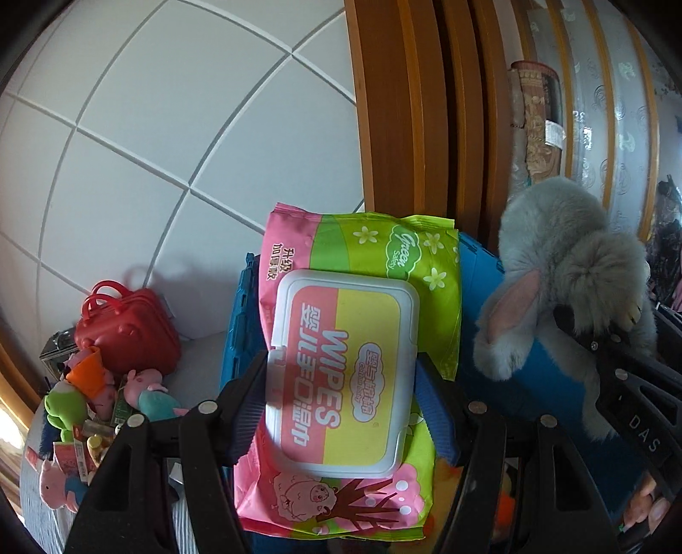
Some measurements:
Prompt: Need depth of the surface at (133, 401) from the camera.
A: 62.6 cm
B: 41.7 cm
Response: B: 41.7 cm

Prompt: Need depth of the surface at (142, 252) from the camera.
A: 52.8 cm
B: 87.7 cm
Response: A: 52.8 cm

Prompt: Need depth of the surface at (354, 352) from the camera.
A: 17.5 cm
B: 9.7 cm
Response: B: 9.7 cm

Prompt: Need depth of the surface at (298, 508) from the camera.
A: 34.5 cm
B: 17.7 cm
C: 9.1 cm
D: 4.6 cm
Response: C: 9.1 cm

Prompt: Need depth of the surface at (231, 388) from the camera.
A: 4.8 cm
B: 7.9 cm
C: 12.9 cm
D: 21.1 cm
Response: B: 7.9 cm

